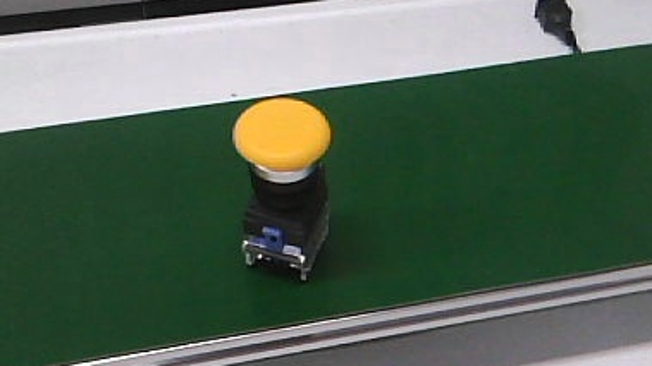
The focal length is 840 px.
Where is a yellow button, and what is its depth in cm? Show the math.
Pixel: (282, 134)
Edges: (233, 134), (331, 134)
Apparent size = 331 - 233 = 98 px
Actual size ~ 3.8 cm
Depth = focal length * actual size / apparent size = 840 * 3.8 / 98 = 32.6 cm
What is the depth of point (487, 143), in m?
0.43
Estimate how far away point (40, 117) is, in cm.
54.6
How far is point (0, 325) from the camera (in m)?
0.36
